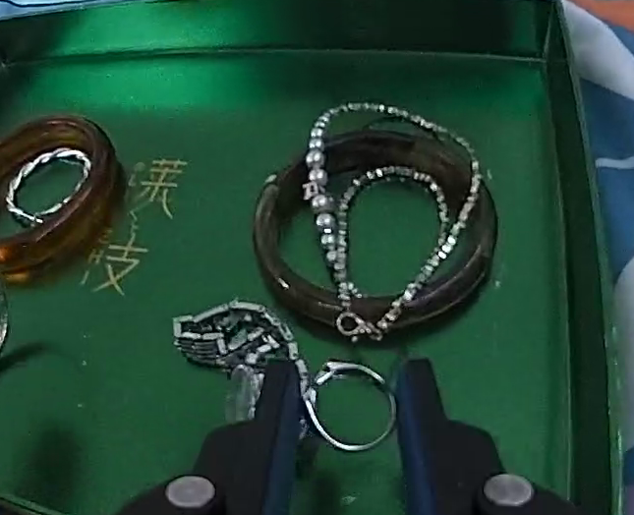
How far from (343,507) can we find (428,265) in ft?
0.226

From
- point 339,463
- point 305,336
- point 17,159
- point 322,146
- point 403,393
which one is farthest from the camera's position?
point 17,159

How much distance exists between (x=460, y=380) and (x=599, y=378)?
0.138 feet

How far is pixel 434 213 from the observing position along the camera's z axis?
0.636ft

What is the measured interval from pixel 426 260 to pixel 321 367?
0.046 m

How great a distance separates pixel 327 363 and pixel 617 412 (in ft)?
0.262

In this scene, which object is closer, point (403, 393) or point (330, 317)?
point (403, 393)

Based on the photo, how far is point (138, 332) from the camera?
0.182 metres

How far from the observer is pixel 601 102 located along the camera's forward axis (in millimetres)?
197

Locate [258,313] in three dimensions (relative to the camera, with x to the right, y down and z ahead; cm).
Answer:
(-1.7, 1.6, 16.9)

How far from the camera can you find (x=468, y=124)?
0.219 m

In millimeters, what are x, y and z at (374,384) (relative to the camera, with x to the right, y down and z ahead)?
(16, 35, 162)

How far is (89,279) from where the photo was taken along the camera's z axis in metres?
0.197

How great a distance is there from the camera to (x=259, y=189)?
0.213 m

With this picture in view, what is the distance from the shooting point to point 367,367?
0.163 meters

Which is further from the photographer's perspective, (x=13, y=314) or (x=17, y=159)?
(x=17, y=159)

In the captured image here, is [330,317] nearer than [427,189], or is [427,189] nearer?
[330,317]

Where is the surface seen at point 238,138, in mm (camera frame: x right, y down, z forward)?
(-31, -46, 232)

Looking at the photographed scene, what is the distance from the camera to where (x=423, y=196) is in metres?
0.199

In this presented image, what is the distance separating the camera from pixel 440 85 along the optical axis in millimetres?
235

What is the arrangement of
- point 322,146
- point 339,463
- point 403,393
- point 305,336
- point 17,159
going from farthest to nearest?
point 17,159 → point 322,146 → point 305,336 → point 339,463 → point 403,393

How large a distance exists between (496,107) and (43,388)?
192 millimetres
